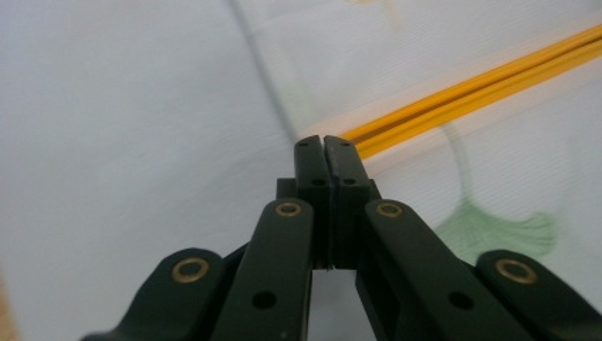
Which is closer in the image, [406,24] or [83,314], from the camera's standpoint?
[83,314]

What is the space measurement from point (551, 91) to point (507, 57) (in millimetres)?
26

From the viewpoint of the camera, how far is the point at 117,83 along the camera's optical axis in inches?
5.52

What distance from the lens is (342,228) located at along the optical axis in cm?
8.2

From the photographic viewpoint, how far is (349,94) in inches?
5.74

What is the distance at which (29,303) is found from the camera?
0.403ft

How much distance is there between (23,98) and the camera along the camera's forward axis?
0.14 m

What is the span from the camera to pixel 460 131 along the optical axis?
14.2 centimetres

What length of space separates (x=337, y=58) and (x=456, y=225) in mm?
92

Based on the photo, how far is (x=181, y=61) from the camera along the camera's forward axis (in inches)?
5.63

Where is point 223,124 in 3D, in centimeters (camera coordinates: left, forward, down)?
(3.5, 14.0, -2.1)

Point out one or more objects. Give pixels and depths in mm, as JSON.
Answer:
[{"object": "orange strip", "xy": [470, 88], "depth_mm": 145}]

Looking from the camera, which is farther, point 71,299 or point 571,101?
point 571,101

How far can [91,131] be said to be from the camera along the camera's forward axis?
5.36 inches

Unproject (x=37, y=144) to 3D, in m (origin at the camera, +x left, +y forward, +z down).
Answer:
(0.115, 0.134, -0.011)

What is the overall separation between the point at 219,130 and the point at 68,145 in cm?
6.6

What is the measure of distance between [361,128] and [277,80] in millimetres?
45
